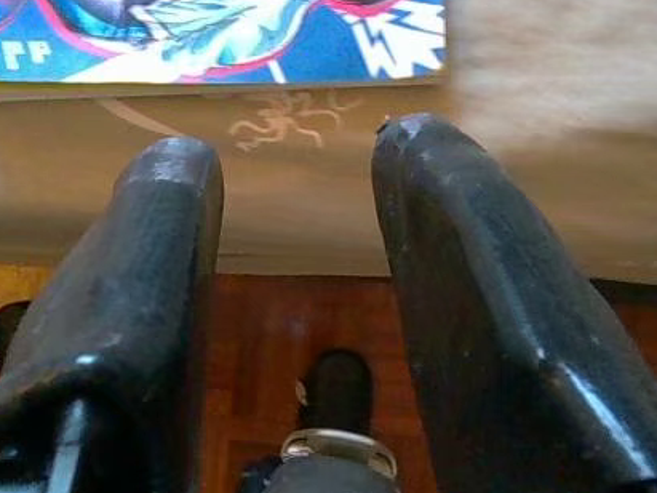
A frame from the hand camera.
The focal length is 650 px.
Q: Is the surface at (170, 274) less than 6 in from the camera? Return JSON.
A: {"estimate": true}
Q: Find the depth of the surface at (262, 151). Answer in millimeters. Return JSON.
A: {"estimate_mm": 271}
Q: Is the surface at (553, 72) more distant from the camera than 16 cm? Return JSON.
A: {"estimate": true}
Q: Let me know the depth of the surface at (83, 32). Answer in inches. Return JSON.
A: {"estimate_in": 9.8}
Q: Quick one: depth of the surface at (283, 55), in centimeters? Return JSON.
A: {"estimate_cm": 25.0}
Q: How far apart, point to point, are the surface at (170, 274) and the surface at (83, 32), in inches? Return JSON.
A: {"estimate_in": 8.9}
